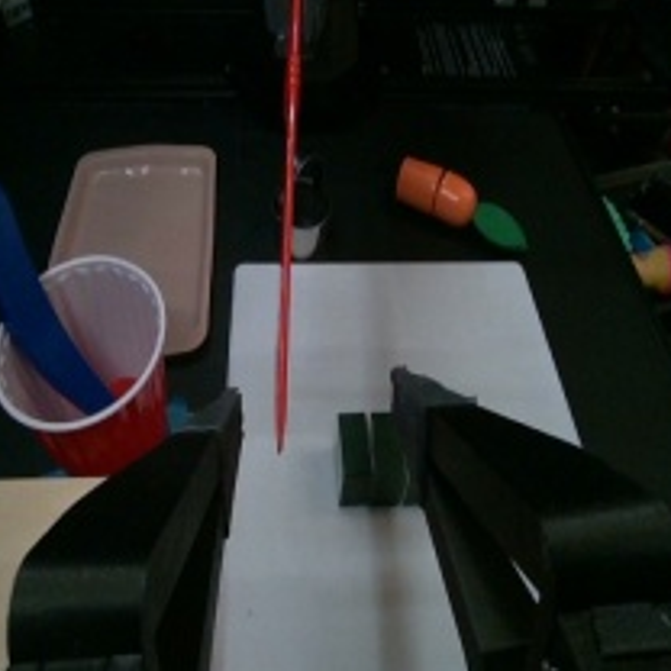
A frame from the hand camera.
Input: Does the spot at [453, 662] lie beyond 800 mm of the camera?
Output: no
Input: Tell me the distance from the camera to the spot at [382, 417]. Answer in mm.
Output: 365 mm
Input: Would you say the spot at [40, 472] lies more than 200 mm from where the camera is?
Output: yes
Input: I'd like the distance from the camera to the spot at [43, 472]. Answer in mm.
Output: 380 mm
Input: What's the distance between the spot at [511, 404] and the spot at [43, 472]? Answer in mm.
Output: 389 mm
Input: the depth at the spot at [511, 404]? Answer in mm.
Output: 438 mm
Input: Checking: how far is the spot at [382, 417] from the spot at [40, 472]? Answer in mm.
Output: 270 mm
